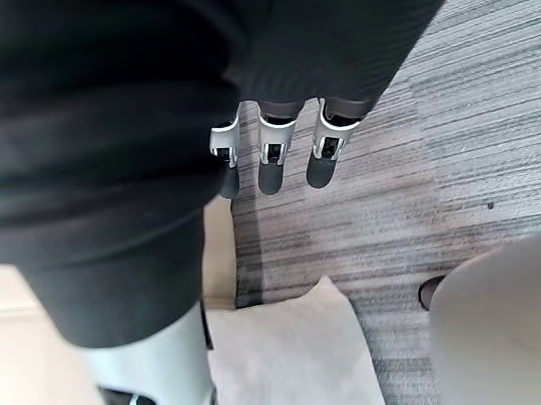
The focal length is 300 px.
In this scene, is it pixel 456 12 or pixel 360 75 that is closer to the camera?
pixel 360 75

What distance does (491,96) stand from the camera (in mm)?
538

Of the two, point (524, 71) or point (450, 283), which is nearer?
point (450, 283)

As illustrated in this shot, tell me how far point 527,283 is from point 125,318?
0.17 m

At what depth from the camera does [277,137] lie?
15.4cm

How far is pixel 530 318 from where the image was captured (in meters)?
0.14

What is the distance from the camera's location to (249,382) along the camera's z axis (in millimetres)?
298

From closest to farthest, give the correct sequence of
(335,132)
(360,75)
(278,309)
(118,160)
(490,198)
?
1. (118,160)
2. (360,75)
3. (335,132)
4. (278,309)
5. (490,198)

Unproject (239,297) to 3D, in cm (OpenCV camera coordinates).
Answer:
(-6.5, 20.3, 62.8)

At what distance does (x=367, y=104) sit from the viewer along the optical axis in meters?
0.11

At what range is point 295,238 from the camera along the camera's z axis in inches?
24.15

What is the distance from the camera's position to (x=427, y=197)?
540 millimetres

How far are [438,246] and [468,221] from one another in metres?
0.06

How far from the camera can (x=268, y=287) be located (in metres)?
0.61

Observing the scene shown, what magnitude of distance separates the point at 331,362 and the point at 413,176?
349mm

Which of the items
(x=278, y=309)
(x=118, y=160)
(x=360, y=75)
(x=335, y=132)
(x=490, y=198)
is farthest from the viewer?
(x=490, y=198)

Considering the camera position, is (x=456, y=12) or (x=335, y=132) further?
(x=456, y=12)

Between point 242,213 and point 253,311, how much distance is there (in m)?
0.30

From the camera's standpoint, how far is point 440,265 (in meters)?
0.51

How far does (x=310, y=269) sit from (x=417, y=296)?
0.604 feet

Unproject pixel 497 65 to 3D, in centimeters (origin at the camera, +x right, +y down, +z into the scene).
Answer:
(38.2, -23.2, 54.6)

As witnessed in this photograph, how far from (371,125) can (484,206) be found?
23.6cm

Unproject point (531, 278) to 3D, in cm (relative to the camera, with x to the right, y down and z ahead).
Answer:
(11.6, 3.4, 14.1)
